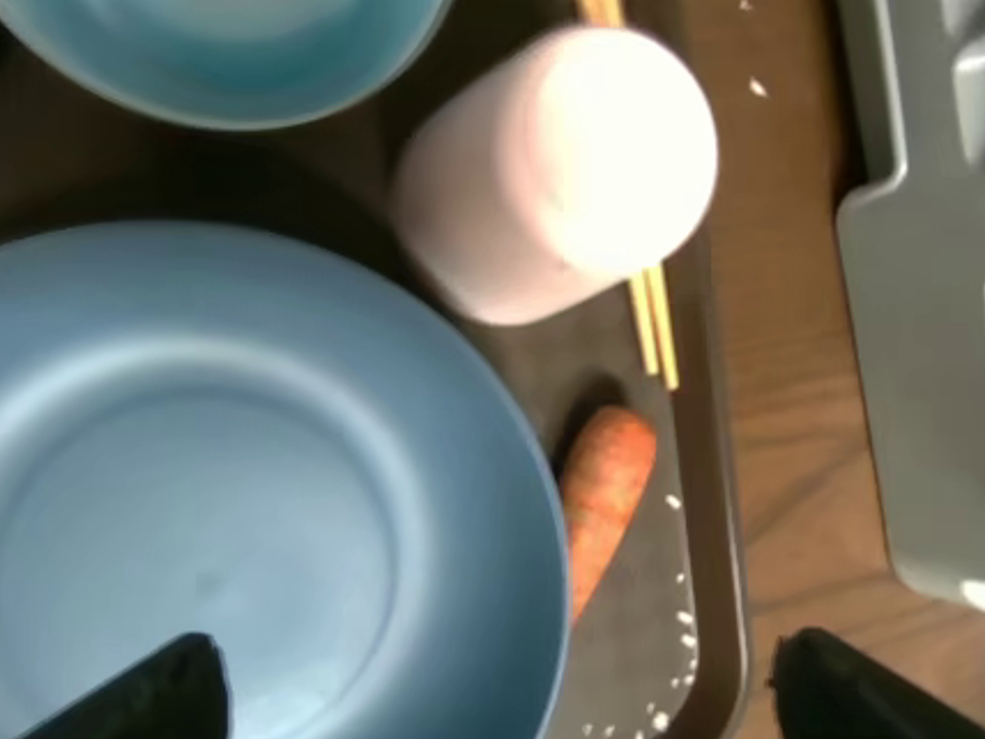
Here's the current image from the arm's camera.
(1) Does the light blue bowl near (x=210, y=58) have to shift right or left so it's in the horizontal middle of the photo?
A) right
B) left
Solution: A)
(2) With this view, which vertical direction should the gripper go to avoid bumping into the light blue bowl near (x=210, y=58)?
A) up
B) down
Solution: B)
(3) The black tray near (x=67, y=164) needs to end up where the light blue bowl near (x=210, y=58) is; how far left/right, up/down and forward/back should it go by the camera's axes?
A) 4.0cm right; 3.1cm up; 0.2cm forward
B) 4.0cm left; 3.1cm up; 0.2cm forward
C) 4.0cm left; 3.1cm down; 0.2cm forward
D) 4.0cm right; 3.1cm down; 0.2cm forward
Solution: A)
